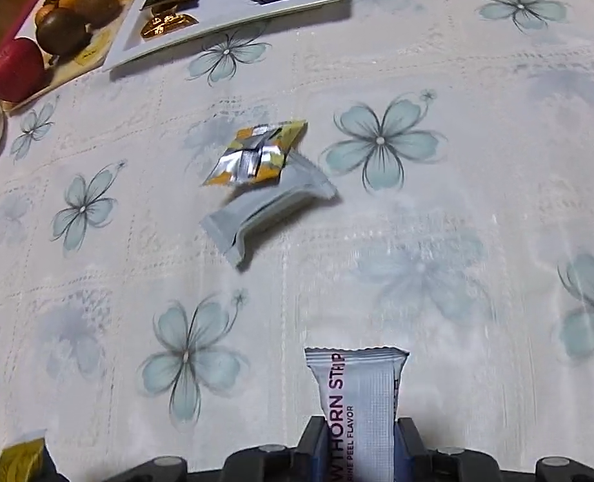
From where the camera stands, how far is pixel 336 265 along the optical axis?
0.281 m

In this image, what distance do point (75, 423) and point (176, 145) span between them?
0.223 m

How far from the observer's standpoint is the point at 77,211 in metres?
0.387

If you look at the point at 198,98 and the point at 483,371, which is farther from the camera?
the point at 198,98

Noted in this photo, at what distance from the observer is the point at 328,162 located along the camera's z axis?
1.037 ft

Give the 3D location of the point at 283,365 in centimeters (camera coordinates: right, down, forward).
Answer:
(-0.8, 6.9, 26.4)

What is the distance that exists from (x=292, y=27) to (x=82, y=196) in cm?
23.1

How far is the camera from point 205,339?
0.288 m

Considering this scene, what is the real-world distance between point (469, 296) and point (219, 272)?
0.154m

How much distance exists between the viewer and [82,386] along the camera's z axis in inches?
12.08

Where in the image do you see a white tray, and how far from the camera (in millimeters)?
(295, 0), 384 millimeters

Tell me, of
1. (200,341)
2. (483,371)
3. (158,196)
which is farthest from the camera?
(158,196)

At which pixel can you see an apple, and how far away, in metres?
(15, 67), 0.470 metres

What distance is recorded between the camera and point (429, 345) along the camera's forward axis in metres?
0.242

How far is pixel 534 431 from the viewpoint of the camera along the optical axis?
204 mm

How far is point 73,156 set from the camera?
0.423 metres

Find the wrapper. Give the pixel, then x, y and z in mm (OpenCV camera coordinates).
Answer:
(257, 153), at (-26, -56, 305)

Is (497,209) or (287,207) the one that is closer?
(497,209)

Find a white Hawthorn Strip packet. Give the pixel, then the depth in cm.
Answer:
(363, 404), 13.3 cm

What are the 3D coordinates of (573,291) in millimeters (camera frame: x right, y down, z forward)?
(147, 24, 227)

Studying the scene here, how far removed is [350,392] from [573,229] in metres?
0.184
